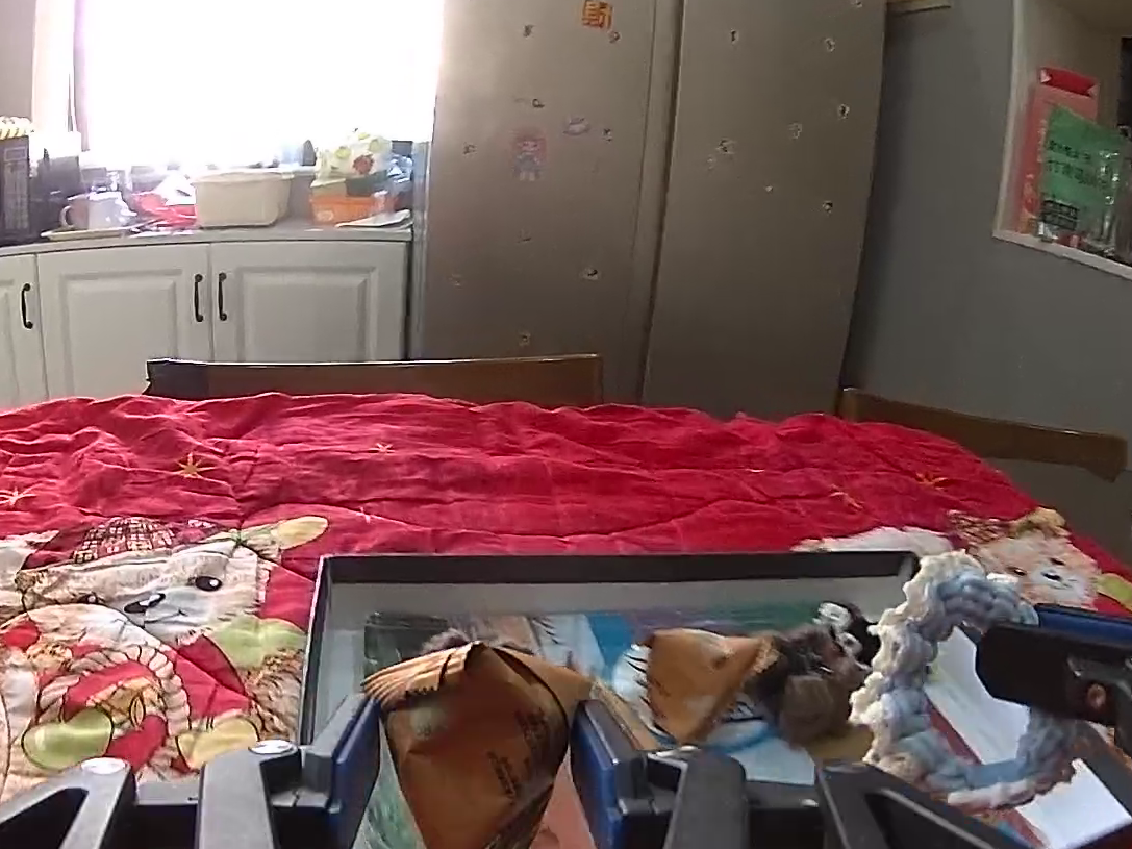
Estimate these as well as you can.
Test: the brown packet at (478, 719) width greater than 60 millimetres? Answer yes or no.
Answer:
No.
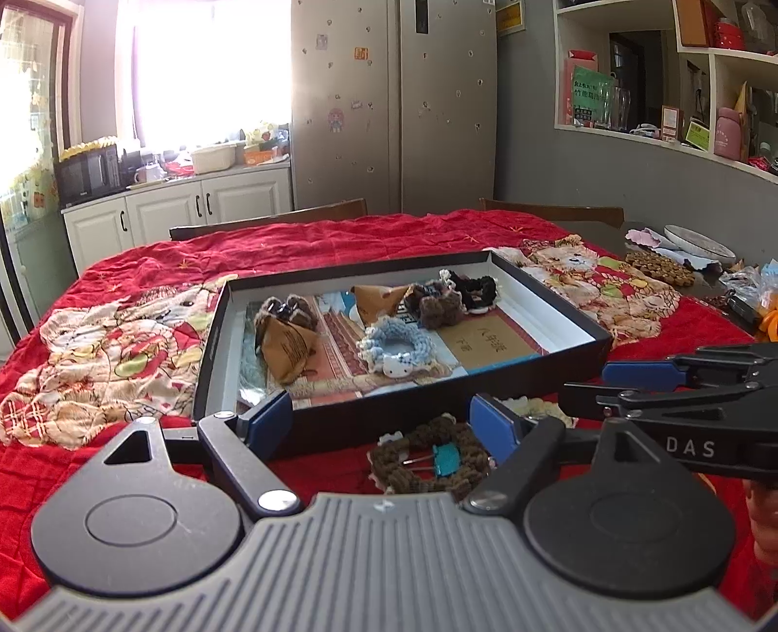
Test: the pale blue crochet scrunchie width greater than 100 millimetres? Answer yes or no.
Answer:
No.
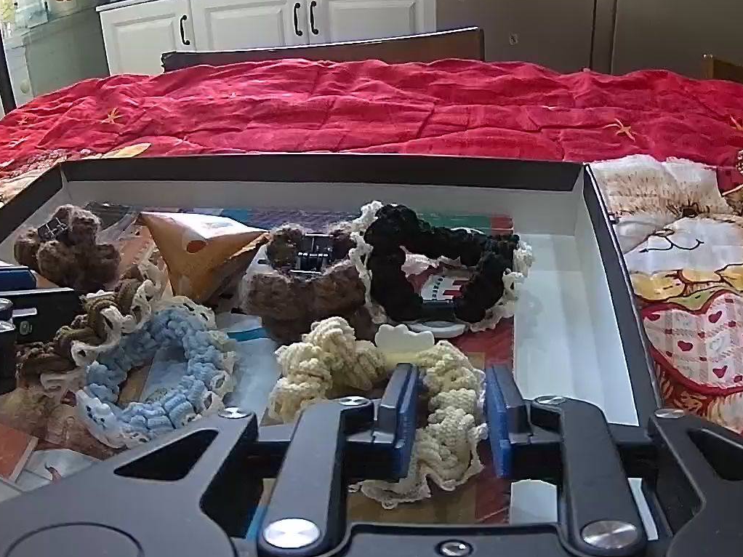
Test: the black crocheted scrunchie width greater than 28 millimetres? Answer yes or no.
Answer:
Yes.
